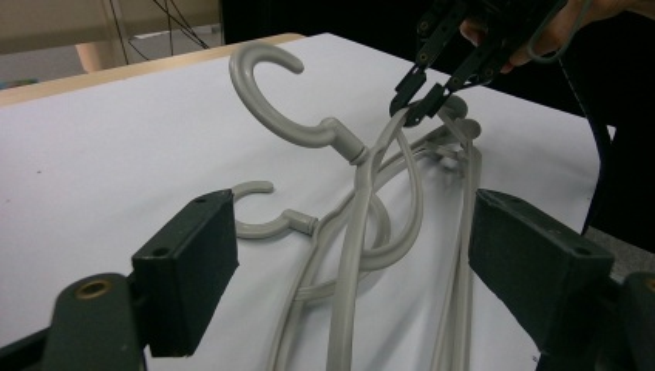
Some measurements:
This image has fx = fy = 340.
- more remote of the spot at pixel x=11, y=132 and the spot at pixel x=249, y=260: The spot at pixel x=11, y=132.
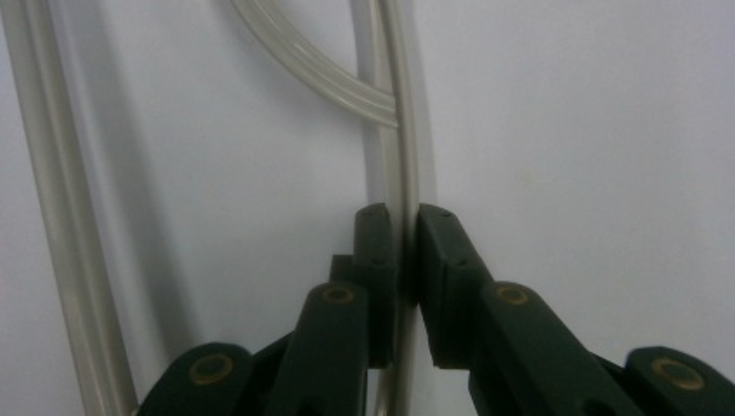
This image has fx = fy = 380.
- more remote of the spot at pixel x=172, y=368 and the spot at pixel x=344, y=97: The spot at pixel x=344, y=97.
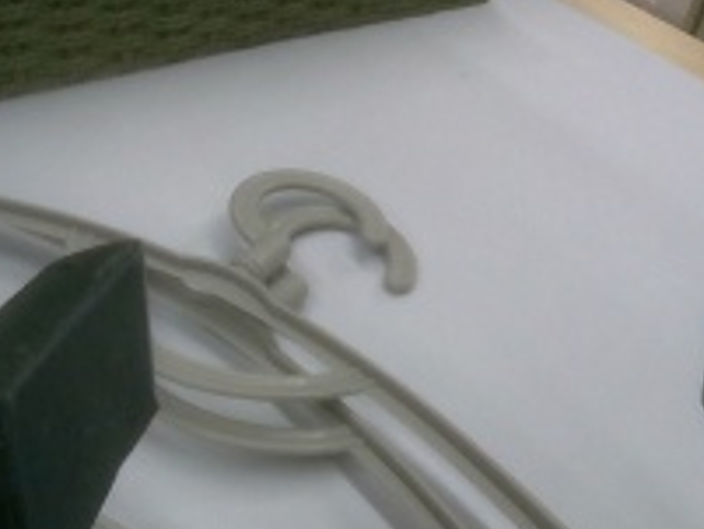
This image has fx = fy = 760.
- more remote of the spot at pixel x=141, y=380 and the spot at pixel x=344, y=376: The spot at pixel x=344, y=376.
